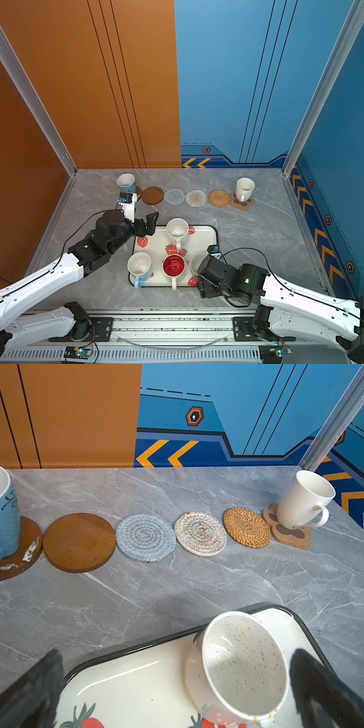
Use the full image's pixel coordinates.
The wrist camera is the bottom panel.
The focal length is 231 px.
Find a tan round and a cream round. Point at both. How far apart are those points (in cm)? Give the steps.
Tan round: pixel (246, 527), depth: about 49.3 cm
Cream round: pixel (200, 533), depth: about 45.0 cm
Difference in the image plane: about 10.4 cm
Depth difference = 49.3 - 45.0 = 4.3 cm
Distance = sqrt(difference in the image plane^2 + depth difference^2) = sqrt(10.4^2 + 4.3^2) = 11.3 cm
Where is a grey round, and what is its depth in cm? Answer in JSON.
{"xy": [145, 537], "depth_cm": 41.1}
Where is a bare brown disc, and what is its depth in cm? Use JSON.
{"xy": [78, 542], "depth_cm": 37.0}
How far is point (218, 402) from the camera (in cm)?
53.6
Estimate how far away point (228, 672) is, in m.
0.30
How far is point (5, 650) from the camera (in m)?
0.27
